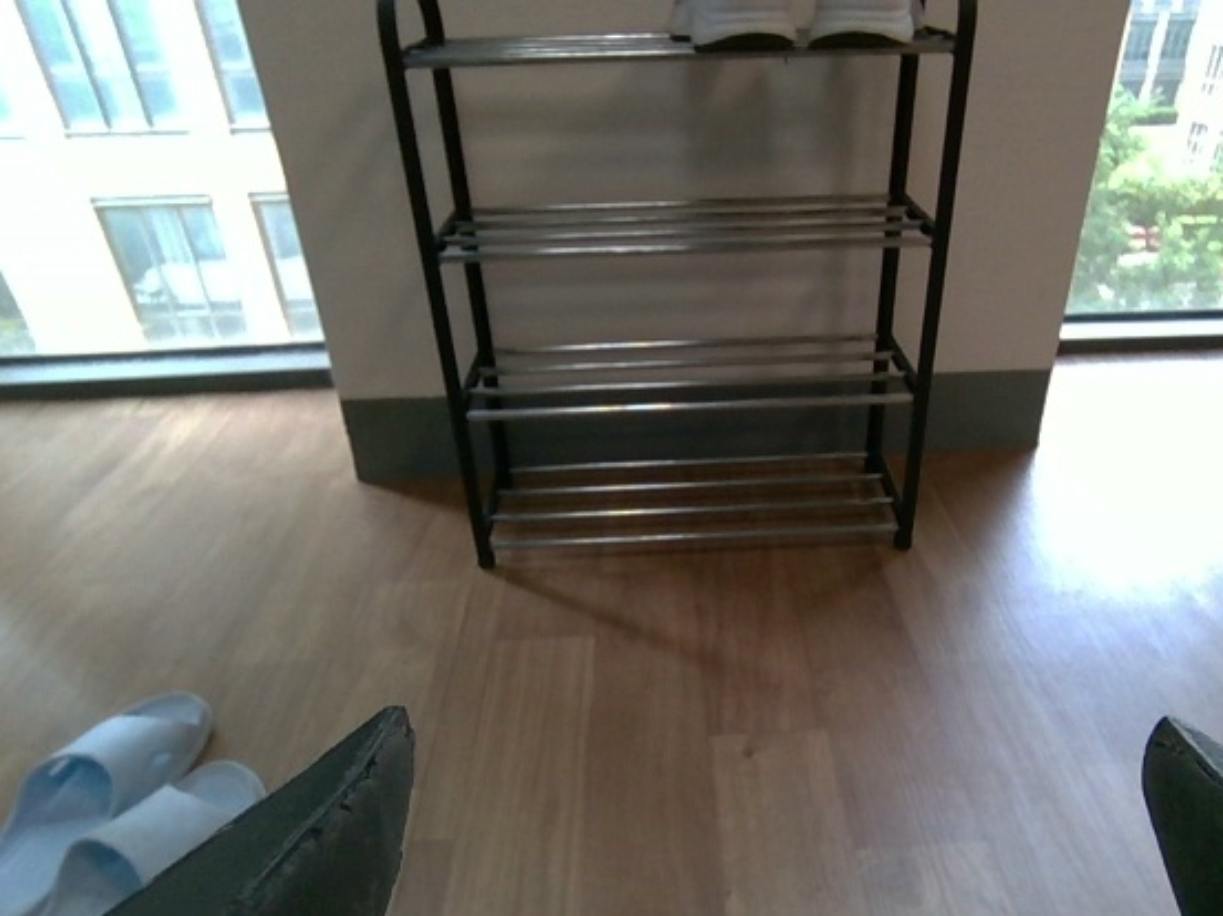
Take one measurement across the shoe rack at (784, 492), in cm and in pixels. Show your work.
Actual size ~ 52.0 cm
Opposite edges: (425, 284), (943, 284)
Apparent size = 943 - 425 = 518 px
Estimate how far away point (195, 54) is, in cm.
124.8
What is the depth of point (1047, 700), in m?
0.817
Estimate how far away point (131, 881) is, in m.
0.651
